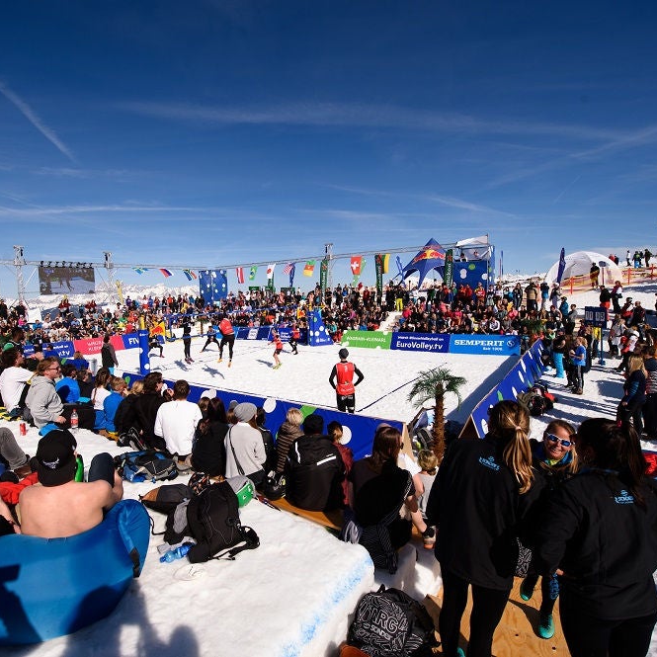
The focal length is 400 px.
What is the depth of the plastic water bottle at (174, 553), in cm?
358.8
